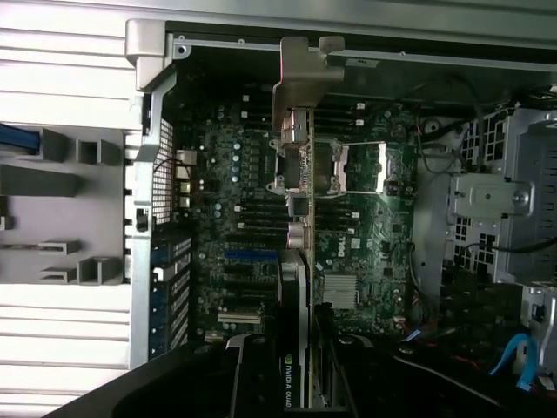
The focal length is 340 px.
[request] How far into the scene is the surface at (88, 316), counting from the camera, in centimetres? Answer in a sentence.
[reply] In camera coordinates, the surface at (88, 316) has a depth of 46.2 centimetres.
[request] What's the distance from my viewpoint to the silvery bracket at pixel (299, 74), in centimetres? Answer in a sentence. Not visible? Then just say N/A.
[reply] The distance between the camera and the silvery bracket at pixel (299, 74) comes out to 13.0 centimetres.
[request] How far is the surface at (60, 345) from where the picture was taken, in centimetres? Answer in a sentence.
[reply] The surface at (60, 345) has a depth from the camera of 46.2 centimetres.
